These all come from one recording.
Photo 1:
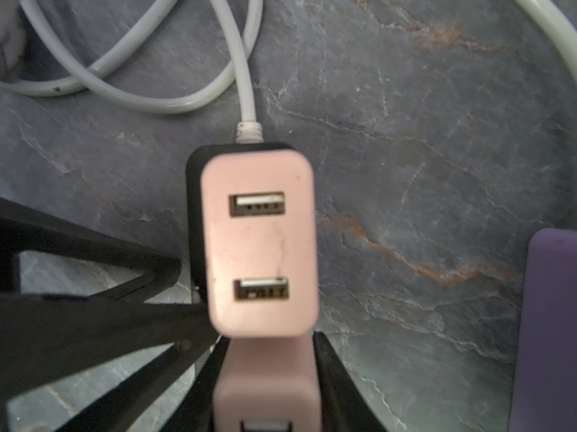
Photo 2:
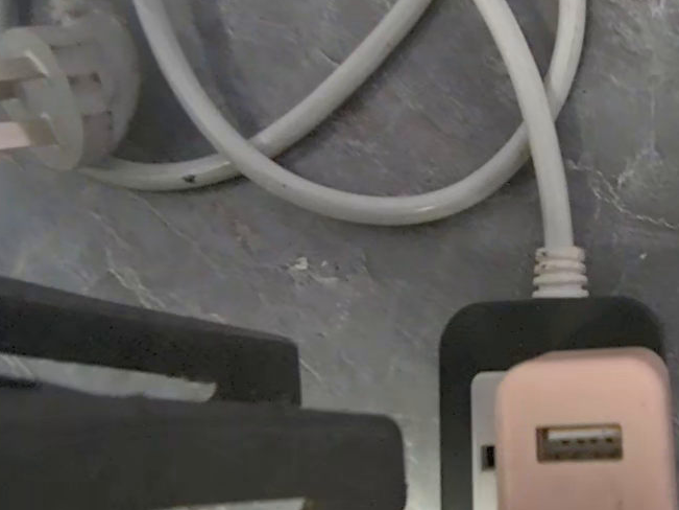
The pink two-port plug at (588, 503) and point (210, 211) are 14.8 centimetres apart.
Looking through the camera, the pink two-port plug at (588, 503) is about 9.6 centimetres away.
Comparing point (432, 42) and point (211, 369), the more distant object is point (432, 42).
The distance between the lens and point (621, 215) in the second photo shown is 16.8 centimetres.
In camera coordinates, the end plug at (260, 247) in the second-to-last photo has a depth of 5.5 centimetres.
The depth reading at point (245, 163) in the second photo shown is 19.9 centimetres.
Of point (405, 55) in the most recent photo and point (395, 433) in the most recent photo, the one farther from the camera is point (405, 55) in the most recent photo.
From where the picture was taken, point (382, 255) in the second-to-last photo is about 13.3 centimetres away.
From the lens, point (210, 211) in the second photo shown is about 21.9 centimetres away.
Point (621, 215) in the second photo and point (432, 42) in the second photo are 6.9 centimetres apart.
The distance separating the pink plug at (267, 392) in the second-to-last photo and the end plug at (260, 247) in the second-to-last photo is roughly 3.2 centimetres.
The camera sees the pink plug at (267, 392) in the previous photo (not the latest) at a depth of 5.8 centimetres.
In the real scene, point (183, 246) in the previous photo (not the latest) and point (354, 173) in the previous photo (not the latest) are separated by 9.9 centimetres, point to point.
